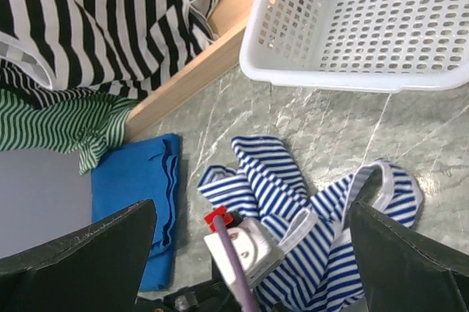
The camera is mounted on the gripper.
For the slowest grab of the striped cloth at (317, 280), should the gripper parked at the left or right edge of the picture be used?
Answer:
left
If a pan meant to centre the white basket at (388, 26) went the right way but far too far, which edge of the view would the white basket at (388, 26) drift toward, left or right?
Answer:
left
